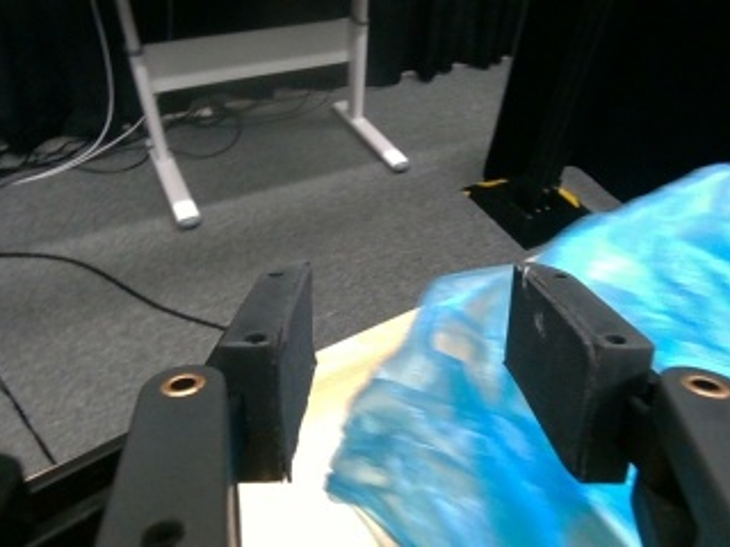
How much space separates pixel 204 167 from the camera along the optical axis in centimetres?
170.8

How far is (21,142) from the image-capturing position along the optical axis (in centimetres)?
166.0

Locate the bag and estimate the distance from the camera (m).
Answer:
(678, 297), 0.144 m

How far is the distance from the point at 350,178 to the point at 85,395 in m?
1.035

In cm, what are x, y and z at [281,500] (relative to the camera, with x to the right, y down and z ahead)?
(-6.4, 17.3, 37.6)

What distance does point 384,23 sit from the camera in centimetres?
203.0

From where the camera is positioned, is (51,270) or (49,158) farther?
(49,158)

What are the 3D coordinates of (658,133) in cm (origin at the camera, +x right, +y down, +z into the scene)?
(77.5, -37.2, 130.4)

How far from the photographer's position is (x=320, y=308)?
4.285 feet

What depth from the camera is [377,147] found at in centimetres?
181.5

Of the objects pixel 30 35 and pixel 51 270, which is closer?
pixel 51 270

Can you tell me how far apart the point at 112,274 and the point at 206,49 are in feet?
2.540

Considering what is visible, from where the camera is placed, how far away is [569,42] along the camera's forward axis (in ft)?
4.116

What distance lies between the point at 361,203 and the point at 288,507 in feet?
4.304

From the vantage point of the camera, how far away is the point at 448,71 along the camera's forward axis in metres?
2.360

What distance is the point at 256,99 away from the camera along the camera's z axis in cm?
203.6

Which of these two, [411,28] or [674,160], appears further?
[411,28]

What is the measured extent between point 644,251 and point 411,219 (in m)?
1.440
